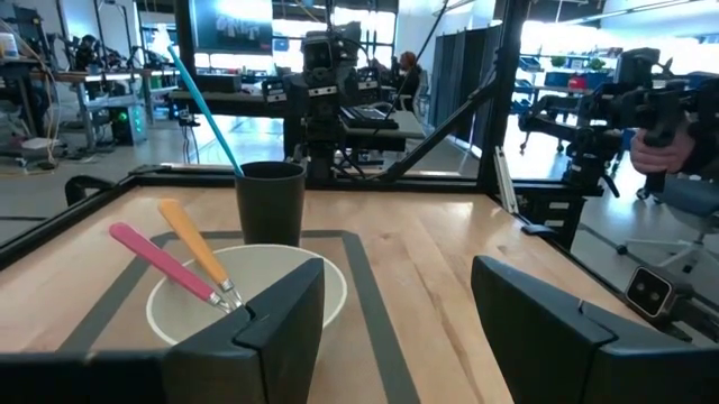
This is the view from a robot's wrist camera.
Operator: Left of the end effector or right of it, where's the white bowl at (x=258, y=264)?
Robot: left
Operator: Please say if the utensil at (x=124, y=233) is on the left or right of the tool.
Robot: left
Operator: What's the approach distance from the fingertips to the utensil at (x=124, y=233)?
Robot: 0.168 m
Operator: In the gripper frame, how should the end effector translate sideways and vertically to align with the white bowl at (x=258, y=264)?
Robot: left 0.112 m / down 0.119 m
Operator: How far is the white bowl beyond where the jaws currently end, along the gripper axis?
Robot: 0.216 m
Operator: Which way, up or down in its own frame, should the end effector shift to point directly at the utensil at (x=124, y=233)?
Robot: down
